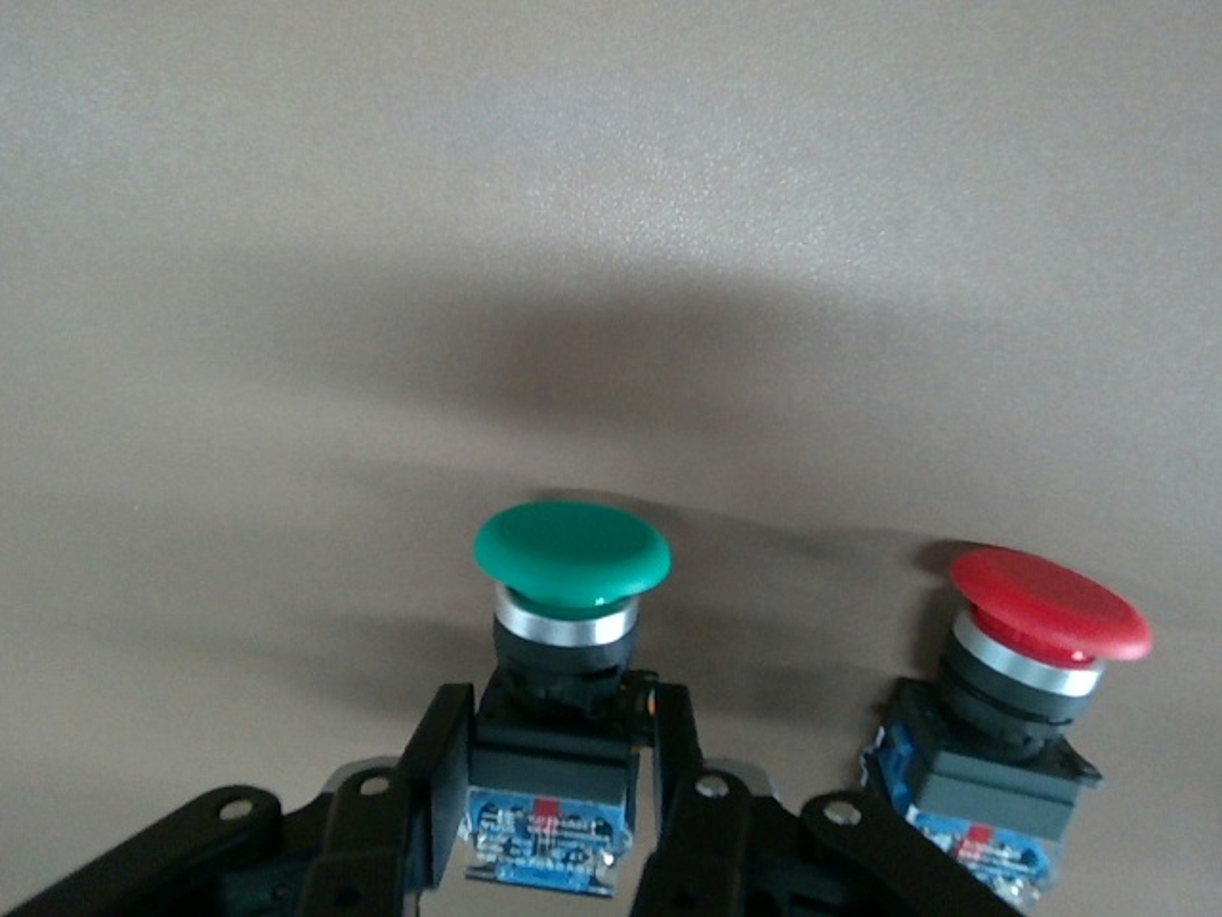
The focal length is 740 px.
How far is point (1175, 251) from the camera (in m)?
0.156
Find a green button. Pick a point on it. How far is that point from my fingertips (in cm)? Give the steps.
Where the fingertips would meet: at (567, 730), depth ≈ 16.4 cm
Green button: at (575, 558), depth ≈ 14.3 cm
Ahead = object depth - fingertip depth = 14.3 - 16.4 = -2.1 cm
Right of the fingertips ≈ 0.3 cm
Down from the fingertips ≈ -4.1 cm
Straight-line distance = √(ahead² + right² + down²) = √((-2.1)² + 0.3² + (-4.1)²) = 4.6 cm
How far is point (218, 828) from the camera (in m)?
0.104
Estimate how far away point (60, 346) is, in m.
0.181
